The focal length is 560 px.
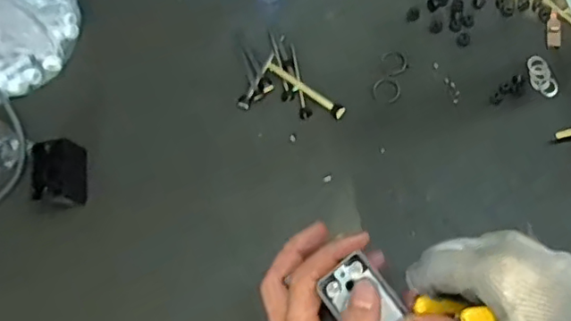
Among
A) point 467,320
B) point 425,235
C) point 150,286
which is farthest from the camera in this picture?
point 150,286

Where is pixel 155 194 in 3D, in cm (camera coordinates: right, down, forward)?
(-10.7, 2.7, 54.6)

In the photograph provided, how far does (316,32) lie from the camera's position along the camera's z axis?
0.548 meters

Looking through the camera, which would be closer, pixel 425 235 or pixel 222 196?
pixel 425 235

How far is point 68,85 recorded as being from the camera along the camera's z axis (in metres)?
0.593

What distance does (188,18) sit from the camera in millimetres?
579

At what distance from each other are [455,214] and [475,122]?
0.087 metres

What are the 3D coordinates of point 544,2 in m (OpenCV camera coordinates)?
(0.255, -0.156, 0.504)

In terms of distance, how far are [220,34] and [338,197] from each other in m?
0.202

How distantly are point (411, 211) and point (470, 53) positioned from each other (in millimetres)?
163

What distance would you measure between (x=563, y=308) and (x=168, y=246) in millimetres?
340

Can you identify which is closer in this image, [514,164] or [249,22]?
[514,164]

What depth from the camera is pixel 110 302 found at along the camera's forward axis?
0.526 m

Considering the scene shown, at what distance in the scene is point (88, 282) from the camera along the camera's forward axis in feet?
1.752

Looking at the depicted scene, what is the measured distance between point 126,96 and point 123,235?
131 mm

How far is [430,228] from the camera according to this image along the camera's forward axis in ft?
1.531

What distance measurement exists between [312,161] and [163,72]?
0.568 feet

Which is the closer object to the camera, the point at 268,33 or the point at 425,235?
the point at 425,235

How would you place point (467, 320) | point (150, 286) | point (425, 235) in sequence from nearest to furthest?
point (467, 320) < point (425, 235) < point (150, 286)

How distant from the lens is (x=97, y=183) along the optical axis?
559 millimetres

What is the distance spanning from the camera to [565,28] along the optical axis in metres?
0.489

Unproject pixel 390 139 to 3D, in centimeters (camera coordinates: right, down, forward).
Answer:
(9.6, -1.8, 50.2)

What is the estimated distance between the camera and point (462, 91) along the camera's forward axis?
500mm
